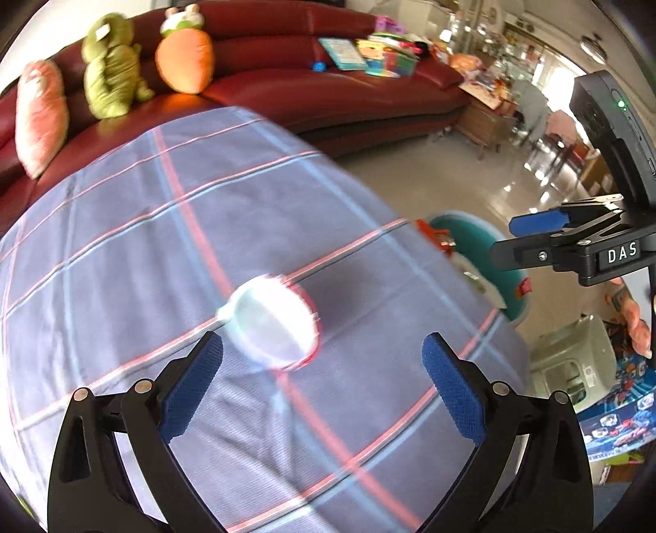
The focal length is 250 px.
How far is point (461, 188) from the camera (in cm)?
127.8
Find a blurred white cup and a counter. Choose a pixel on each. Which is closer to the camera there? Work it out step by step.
Blurred white cup: at (273, 324), depth ≈ 17.8 cm
Counter: at (135, 230), depth ≈ 22.0 cm
Depths: 17.8 < 22.0
Closer: blurred white cup
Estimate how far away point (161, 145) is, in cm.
32.2
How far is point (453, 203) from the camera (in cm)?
116.9
